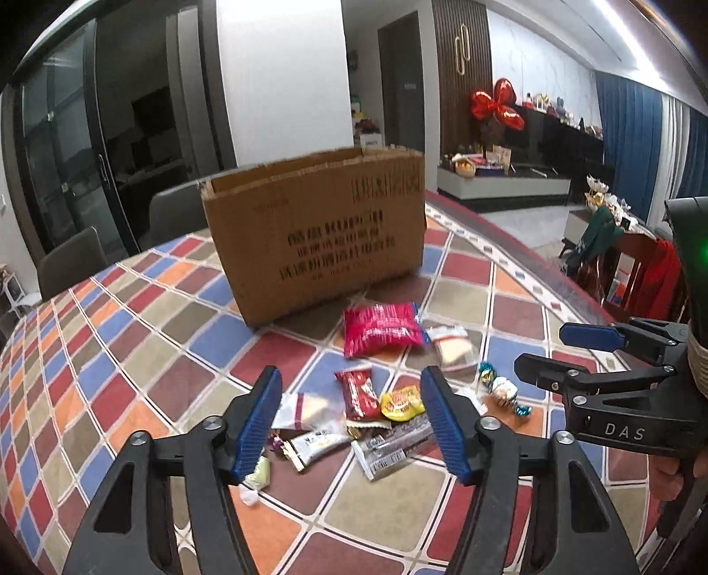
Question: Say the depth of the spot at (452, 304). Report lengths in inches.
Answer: 11.6 inches

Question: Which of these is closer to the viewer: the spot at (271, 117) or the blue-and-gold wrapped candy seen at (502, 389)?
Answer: The blue-and-gold wrapped candy seen at (502, 389)

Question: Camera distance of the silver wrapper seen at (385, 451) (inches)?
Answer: 6.5 inches

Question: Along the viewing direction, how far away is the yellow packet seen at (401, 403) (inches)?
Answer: 7.5 inches

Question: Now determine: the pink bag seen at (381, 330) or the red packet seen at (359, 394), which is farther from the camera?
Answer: The pink bag

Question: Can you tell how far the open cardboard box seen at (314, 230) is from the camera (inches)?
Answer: 9.8 inches

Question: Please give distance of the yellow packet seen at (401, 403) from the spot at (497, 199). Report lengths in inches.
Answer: 100.9 inches

